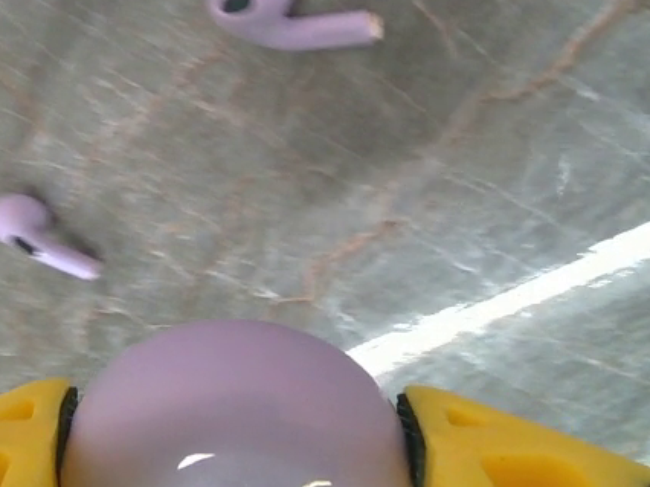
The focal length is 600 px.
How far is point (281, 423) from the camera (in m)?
0.070
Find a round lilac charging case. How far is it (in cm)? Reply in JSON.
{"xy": [238, 434], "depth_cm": 7.0}
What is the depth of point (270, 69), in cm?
12.8
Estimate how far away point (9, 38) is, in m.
0.146
